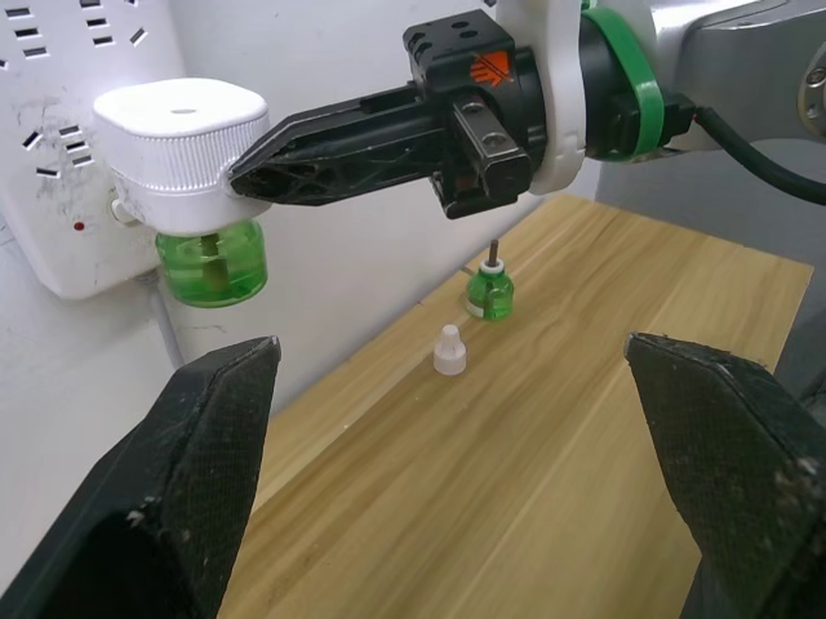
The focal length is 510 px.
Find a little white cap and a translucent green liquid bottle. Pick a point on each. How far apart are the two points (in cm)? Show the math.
Little white cap: at (452, 353), depth ≈ 41.7 cm
Translucent green liquid bottle: at (216, 270), depth ≈ 20.5 cm
Offset in the image plane ≈ 12.3 cm
Depth offset = 41.7 − 20.5 = 21.2 cm
Total distance = √(offset in the image plane² + depth offset²) = √(12.3² + 21.2²) = 24.5 cm
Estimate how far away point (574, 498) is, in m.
0.330
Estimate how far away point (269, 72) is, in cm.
28.8
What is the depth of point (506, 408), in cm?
39.1
